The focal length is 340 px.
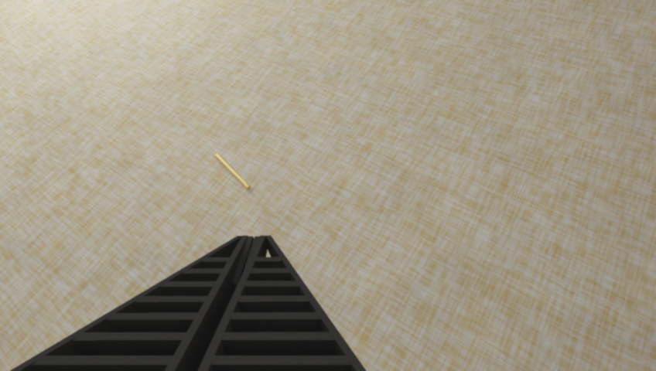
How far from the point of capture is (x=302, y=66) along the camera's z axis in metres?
0.463

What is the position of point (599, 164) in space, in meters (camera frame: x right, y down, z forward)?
(0.269, -0.021, 0.342)

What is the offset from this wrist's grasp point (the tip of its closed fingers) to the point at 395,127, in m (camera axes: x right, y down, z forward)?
(0.100, -0.084, 0.285)

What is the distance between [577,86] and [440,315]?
30.8 cm

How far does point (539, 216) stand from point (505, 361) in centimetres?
13.5

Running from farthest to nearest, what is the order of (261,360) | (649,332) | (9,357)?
(9,357) → (649,332) → (261,360)

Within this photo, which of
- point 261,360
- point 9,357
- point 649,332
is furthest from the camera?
point 9,357

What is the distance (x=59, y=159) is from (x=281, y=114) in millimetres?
286

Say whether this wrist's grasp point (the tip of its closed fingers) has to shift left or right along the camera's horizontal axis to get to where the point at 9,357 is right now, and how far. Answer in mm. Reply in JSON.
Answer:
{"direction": "left", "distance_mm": 272}

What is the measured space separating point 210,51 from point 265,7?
11.7cm

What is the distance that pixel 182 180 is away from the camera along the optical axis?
39.4 centimetres

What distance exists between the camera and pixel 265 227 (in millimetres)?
353

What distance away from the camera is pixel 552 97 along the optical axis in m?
0.389

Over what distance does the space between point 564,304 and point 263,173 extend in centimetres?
30.7

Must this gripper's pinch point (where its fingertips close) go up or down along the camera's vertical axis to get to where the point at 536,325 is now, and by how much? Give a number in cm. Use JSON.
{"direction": "down", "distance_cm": 9.6}

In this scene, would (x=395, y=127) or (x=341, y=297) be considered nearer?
(x=341, y=297)

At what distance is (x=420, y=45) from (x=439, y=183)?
21.0 cm

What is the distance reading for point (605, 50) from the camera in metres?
0.412

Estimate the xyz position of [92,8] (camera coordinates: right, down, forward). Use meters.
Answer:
(-0.408, -0.306, 0.597)

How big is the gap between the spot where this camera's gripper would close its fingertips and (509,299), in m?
0.267

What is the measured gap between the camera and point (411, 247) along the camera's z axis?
324 millimetres

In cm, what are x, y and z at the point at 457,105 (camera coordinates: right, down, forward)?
(15.0, -9.3, 39.9)

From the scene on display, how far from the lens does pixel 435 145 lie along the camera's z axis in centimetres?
37.6

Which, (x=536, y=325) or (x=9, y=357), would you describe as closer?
(x=536, y=325)

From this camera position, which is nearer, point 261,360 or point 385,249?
point 261,360

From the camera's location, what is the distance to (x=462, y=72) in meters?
0.423

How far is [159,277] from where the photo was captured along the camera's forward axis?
0.340 m
